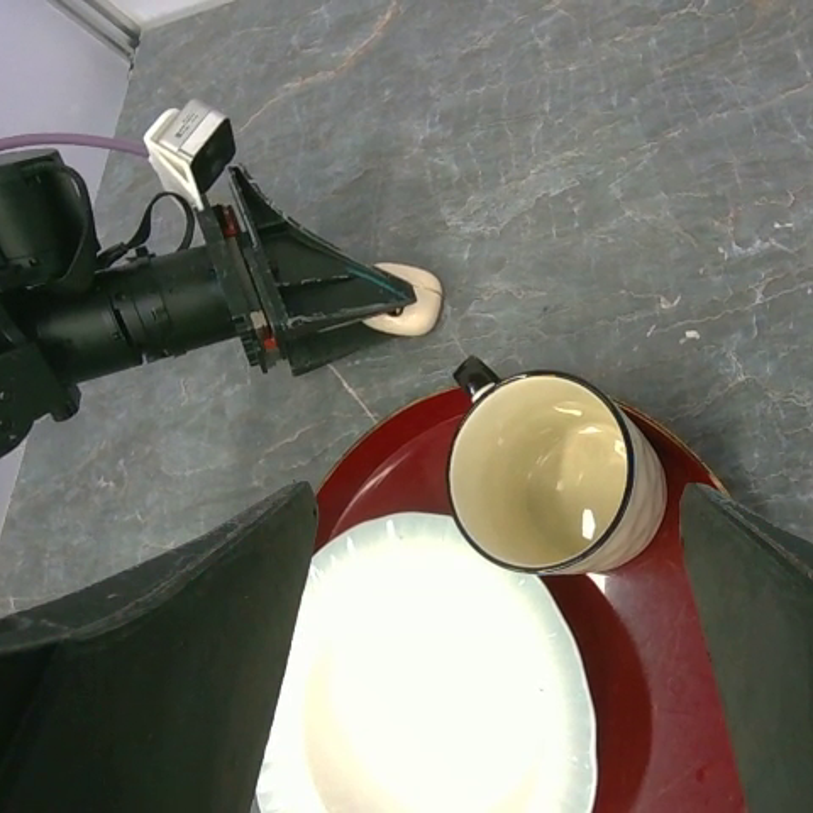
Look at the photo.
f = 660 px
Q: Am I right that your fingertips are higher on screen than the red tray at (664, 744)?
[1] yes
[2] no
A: 1
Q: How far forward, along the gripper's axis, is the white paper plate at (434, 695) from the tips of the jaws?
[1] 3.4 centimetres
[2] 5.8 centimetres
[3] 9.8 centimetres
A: 1
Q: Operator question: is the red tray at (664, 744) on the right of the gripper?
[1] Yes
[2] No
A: 1
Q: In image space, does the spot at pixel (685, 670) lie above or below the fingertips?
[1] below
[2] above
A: 1
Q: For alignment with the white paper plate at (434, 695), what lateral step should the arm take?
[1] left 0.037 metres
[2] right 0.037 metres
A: 1
